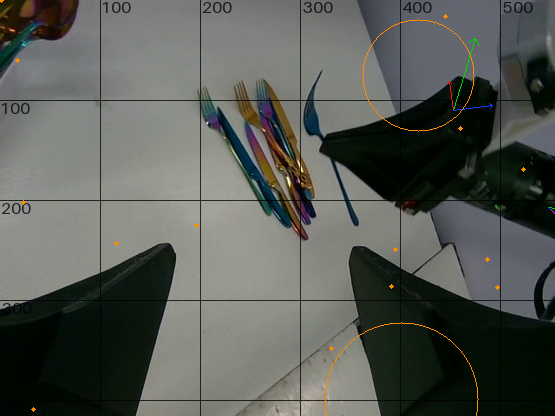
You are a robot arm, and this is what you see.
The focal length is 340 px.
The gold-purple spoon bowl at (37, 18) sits 29.8 cm from the gripper's fingertips.
